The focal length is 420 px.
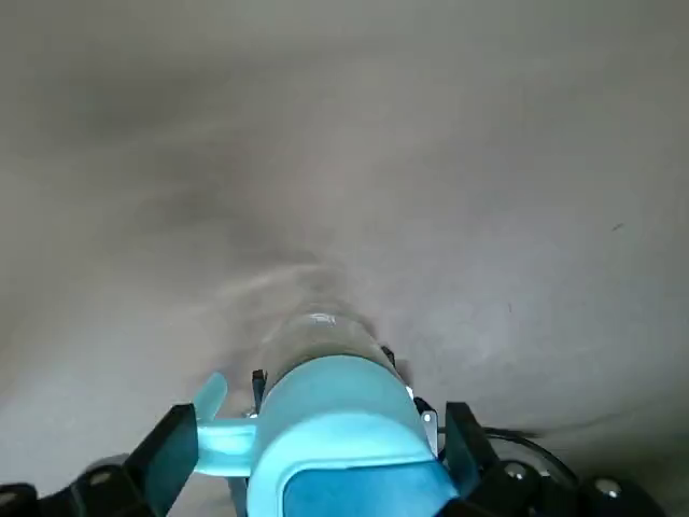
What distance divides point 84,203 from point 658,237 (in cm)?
43.1

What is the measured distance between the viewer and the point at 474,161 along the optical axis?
0.994 feet

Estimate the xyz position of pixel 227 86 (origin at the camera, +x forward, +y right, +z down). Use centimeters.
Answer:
(28.3, -8.1, -11.9)

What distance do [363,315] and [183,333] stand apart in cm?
13.7

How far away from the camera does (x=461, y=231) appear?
0.31 metres

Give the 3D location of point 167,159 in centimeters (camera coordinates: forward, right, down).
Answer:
(29.0, -12.5, -7.0)

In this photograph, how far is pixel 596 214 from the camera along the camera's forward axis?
0.32 m

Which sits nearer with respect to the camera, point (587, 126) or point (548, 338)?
point (587, 126)

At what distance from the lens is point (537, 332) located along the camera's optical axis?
33.3cm

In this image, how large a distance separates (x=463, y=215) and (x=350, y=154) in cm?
9.5

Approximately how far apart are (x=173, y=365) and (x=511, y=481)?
0.940 ft

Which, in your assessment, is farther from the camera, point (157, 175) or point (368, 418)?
point (157, 175)

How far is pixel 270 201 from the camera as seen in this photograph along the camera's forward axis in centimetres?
30.0

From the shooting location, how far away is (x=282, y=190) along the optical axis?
299 millimetres

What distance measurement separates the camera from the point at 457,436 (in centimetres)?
12.0

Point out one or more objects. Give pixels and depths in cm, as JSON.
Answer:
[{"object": "light-blue lid", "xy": [346, 430], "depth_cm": 12.7}]

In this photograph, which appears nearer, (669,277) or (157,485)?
(157,485)

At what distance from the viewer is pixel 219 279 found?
1.014ft
